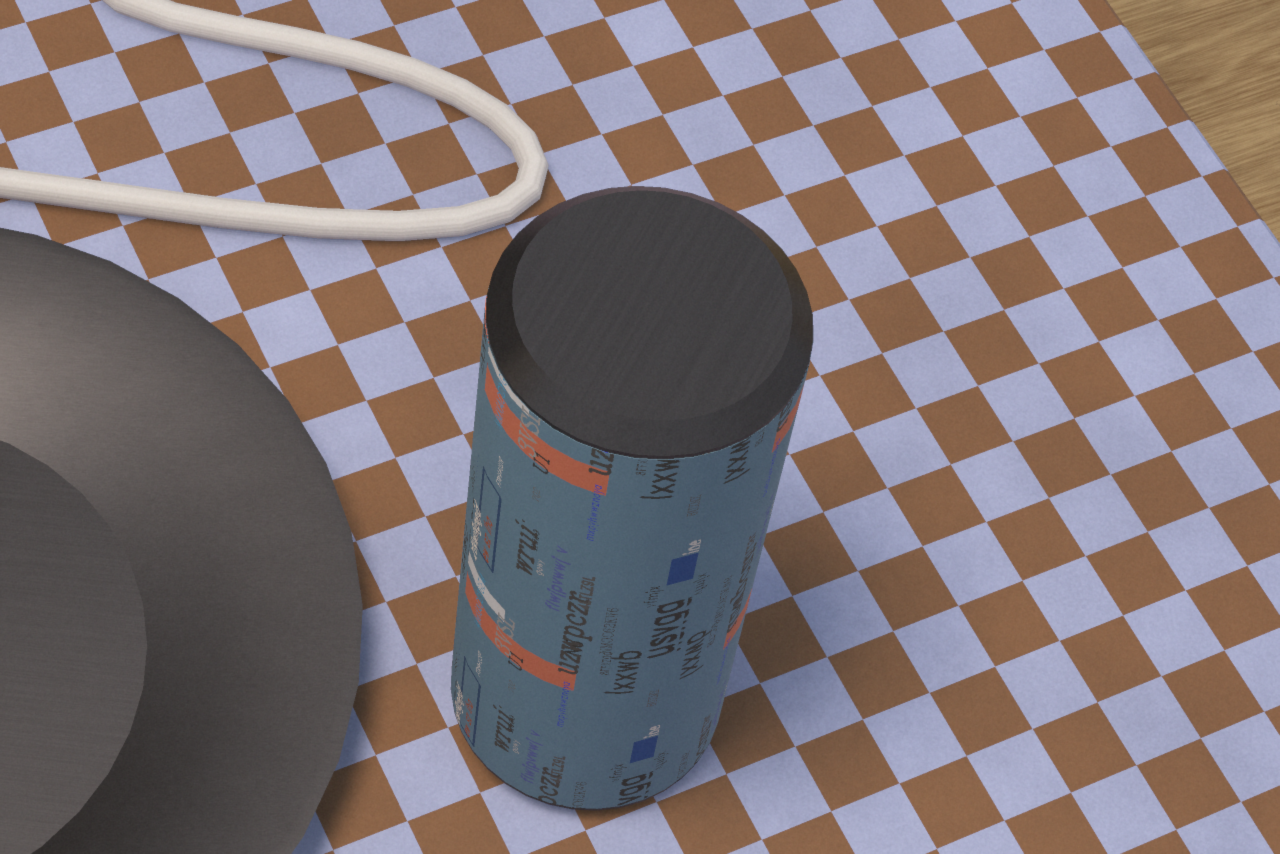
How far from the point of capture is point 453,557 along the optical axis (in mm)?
603

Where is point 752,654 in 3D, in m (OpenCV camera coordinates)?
(0.022, 0.045, 0.598)

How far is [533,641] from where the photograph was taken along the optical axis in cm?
52.4

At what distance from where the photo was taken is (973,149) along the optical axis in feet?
2.21

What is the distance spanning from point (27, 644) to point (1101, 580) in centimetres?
21.7

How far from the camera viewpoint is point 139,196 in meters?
0.64

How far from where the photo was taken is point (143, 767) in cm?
56.4

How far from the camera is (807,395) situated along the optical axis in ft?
2.08

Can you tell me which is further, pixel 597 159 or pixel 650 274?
pixel 597 159

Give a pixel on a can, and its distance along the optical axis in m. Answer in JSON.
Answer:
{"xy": [620, 488], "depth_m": 0.475}

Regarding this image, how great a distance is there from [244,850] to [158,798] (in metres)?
0.02

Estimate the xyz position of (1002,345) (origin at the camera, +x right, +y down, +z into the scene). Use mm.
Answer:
(78, -18, 645)

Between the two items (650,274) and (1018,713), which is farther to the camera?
(1018,713)

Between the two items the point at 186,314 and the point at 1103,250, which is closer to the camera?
the point at 186,314

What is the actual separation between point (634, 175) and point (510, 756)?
0.509ft

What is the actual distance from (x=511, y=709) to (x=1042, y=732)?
4.48 inches

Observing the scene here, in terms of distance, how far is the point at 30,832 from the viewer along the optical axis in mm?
558

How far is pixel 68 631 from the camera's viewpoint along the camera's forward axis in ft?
1.91
